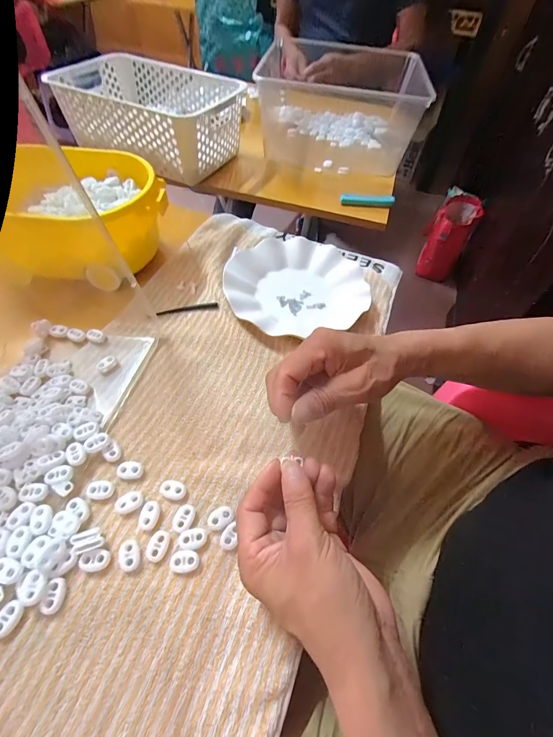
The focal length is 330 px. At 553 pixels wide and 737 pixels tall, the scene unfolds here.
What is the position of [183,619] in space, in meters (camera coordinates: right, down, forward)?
(-0.069, 0.185, 0.246)

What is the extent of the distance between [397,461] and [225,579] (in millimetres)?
226

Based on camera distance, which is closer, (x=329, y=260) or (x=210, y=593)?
(x=210, y=593)

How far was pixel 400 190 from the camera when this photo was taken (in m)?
1.636

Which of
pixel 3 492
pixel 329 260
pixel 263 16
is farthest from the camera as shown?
pixel 263 16

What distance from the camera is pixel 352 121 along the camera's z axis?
762 millimetres

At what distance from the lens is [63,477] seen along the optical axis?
0.286 metres

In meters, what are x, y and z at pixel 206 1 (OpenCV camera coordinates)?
(-0.263, -1.368, 1.247)

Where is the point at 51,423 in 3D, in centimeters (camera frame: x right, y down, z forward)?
(-21.1, 5.1, 31.4)

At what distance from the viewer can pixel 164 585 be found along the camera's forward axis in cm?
25.7

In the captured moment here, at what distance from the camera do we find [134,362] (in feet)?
1.213

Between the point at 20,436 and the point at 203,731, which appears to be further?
the point at 20,436

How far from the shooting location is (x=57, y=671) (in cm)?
22.7

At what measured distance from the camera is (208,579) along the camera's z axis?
0.261 m

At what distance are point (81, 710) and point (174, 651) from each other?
0.202 feet

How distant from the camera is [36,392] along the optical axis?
0.341 m

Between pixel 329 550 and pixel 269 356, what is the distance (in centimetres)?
22.2

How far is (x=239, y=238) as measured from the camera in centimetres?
50.6

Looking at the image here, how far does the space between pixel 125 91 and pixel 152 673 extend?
0.920m

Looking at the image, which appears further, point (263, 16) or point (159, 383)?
point (263, 16)

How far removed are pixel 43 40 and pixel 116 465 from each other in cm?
208.9

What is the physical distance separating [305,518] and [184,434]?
157 millimetres

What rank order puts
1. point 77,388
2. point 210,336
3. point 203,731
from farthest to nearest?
point 210,336 > point 77,388 > point 203,731
